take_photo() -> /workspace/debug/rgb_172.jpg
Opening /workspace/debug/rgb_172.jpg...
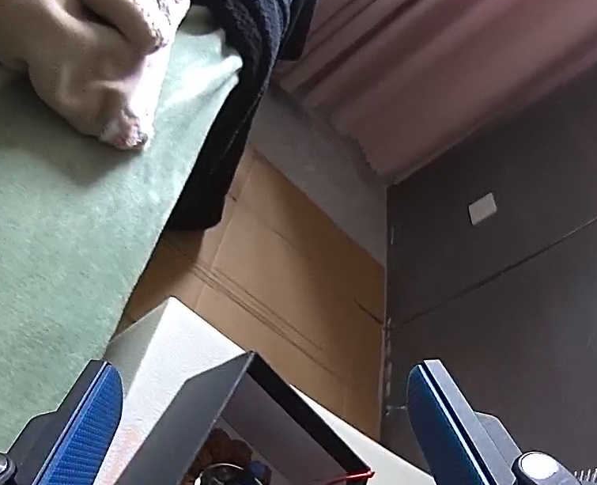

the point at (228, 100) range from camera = 58.6 centimetres.
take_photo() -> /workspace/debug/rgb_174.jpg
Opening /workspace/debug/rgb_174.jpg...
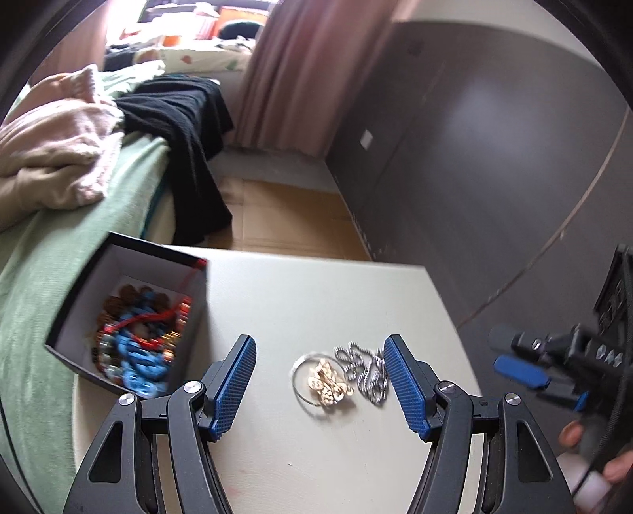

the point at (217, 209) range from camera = 74.9 centimetres.
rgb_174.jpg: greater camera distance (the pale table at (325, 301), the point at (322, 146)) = The point at (322, 146).
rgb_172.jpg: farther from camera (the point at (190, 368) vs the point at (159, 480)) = The point at (190, 368).
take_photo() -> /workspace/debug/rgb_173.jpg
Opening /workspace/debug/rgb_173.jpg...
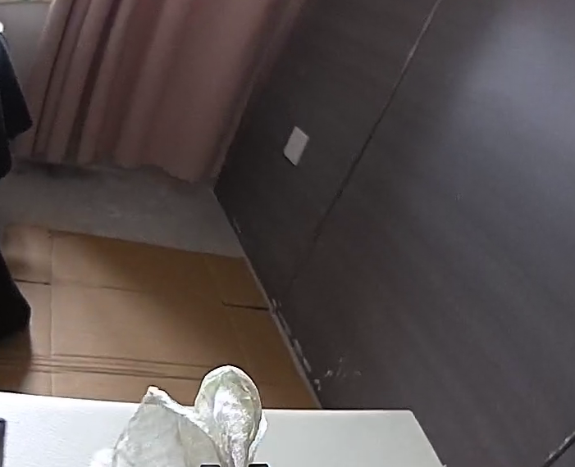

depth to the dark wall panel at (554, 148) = 69.4 centimetres.
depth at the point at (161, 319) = 106.1 centimetres.
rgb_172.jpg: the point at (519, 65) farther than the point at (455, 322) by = 18.8 centimetres.
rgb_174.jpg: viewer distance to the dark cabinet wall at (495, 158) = 50.6 centimetres.
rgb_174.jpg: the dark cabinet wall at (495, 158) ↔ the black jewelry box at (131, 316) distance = 83.2 centimetres.
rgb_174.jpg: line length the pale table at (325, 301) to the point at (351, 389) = 9.9 centimetres.
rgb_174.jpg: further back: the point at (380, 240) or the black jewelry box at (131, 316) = The point at (380, 240).
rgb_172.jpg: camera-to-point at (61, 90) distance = 25.9 centimetres.
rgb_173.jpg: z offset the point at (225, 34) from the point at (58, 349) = 56.9 centimetres.
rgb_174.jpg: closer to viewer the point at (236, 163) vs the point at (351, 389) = The point at (351, 389).
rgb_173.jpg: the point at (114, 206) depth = 141.0 centimetres.
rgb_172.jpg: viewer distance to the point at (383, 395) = 117.4 centimetres.
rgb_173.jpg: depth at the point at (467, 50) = 88.4 centimetres.
